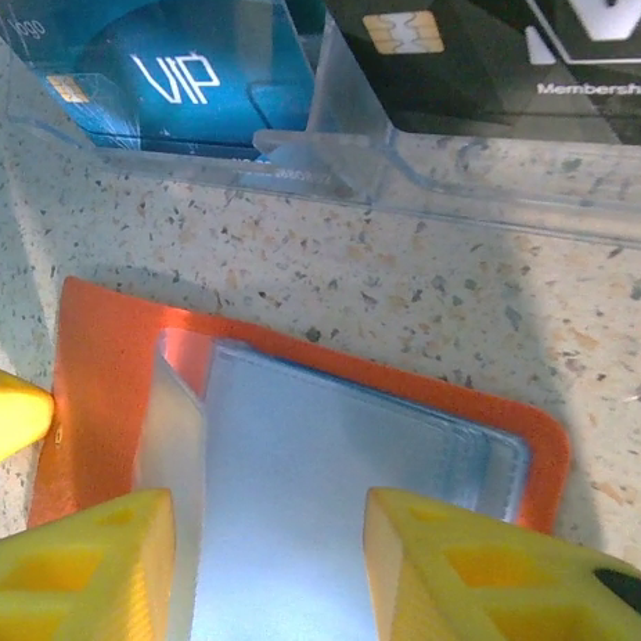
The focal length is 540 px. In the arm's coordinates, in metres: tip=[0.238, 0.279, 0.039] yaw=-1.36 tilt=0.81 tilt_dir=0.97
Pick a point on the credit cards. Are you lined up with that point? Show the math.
Credit cards: pixel (177, 74)
Spot straight below the gripper: (340, 487)
Gap right in the picture ~ -0.019 m
Gap up in the picture ~ 0.084 m
Picture right, in the arm's axes = (cos(yaw), sin(yaw)) = (cos(-1.36), sin(-1.36)) = (0.209, -0.978)
Picture up, in the arm's axes = (-sin(yaw), cos(yaw)) = (0.978, 0.209)
Move = gap right * picture right + gap up * picture up = -0.019 * (0.209, -0.978) + 0.084 * (0.978, 0.209) = (0.078, 0.036) m
Goal = tip + move = (0.238, 0.279) + (0.078, 0.036) = (0.316, 0.315) m
Distance to move = sqrt(0.078**2 + 0.036**2) = 0.086 m
Lined up (within 0.02 m)? 0.086 >= 0.02, so no
